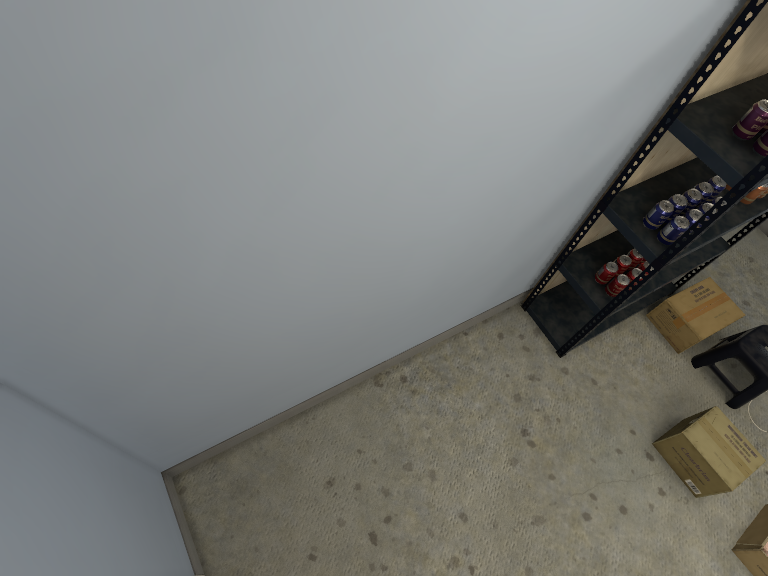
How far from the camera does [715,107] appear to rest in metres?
1.61

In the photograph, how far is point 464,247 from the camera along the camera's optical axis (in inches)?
68.56

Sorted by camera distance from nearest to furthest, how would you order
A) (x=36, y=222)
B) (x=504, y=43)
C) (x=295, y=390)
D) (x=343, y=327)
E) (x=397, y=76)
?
(x=36, y=222) → (x=397, y=76) → (x=504, y=43) → (x=343, y=327) → (x=295, y=390)

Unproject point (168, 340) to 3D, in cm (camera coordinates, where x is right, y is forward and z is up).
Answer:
(-55.9, 124.4, -13.6)

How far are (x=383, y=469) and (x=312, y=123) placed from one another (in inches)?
69.97

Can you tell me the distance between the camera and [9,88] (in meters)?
0.60

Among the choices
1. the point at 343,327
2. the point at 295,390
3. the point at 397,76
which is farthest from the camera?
the point at 295,390

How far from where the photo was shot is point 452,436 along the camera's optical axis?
2.35 m

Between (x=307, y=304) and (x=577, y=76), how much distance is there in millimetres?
969

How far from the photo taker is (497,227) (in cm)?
174.7

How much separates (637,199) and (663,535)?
1551mm

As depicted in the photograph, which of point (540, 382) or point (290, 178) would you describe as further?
point (540, 382)

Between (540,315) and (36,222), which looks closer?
(36,222)

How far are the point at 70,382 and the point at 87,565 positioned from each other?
415mm

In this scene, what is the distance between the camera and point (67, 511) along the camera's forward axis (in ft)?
3.57

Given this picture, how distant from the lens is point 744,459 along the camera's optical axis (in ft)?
7.16

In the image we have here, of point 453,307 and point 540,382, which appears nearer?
point 453,307

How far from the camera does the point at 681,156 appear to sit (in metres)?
2.04

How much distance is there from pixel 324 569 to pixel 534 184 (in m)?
1.75

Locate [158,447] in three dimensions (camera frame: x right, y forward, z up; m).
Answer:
(-0.849, 1.805, -0.600)

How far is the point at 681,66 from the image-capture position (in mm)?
1458

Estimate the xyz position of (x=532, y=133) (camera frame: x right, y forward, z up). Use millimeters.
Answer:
(412, 1331, 429)

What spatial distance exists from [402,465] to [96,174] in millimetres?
1892
